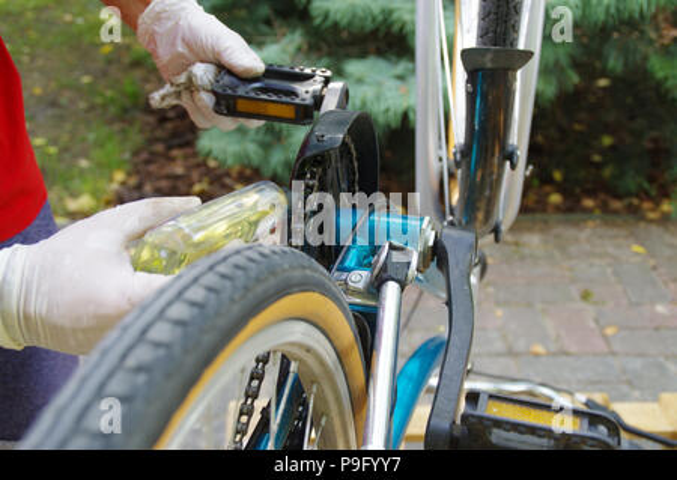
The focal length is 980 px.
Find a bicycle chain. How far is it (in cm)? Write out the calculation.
Pixel: (250, 399)
Edges: (235, 449), (264, 354)
Apparent size = √((264 - 235)² + (449 - 354)²) = 99 px
True size ≈ 7.5 cm
Distance from the camera = focal length × true size / apparent size = 980 × 7.5 / 99 = 74.2 cm
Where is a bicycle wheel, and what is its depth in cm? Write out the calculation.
Pixel: (220, 363)
Edges: (21, 444), (352, 327)
Apparent size = √((352 - 21)² + (444 - 327)²) = 351 px
True size ≈ 21.6 cm
Distance from the camera = focal length × true size / apparent size = 980 × 21.6 / 351 = 60.3 cm
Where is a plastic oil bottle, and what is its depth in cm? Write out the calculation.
Pixel: (212, 229)
Edges: (131, 261), (286, 200)
Apparent size = √((286 - 131)² + (261 - 200)²) = 167 px
True size ≈ 11.8 cm
Distance from the camera = focal length × true size / apparent size = 980 × 11.8 / 167 = 69.2 cm
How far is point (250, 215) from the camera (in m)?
0.726
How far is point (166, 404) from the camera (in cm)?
56.0
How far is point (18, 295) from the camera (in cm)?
69.5
